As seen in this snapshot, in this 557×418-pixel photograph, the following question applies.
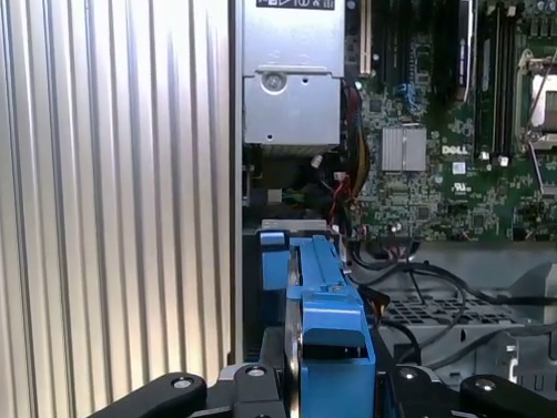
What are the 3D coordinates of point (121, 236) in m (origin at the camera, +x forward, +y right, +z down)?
(0.457, -0.162, 0.029)

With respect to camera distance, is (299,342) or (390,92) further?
(390,92)

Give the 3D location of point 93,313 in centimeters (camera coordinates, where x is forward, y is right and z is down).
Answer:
(45.7, -19.2, 10.9)

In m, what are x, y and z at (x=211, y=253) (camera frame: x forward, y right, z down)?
(0.458, -0.070, 0.046)

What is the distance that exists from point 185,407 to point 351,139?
29.7cm

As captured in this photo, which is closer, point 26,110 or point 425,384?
point 425,384

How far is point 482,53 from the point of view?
42.5 centimetres

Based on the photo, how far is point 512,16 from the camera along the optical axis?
1.358ft

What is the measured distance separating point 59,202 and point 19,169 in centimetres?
5.2

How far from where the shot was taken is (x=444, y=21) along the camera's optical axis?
0.40 m

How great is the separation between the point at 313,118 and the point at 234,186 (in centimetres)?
6.8

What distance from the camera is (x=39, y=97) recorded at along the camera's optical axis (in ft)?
1.46

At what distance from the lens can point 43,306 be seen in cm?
45.7

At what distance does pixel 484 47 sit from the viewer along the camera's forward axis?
1.380ft

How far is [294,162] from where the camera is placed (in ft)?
1.41

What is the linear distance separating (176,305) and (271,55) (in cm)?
28.7

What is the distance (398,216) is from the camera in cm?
44.1

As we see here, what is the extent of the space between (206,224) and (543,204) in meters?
0.34

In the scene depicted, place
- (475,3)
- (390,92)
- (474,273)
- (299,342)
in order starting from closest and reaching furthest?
(299,342) → (475,3) → (390,92) → (474,273)

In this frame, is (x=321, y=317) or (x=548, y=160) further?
(x=548, y=160)

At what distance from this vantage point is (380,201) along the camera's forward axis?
1.439 ft

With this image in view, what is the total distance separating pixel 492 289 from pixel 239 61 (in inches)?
14.23

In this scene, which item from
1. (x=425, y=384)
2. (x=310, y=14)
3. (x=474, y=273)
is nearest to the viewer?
(x=425, y=384)
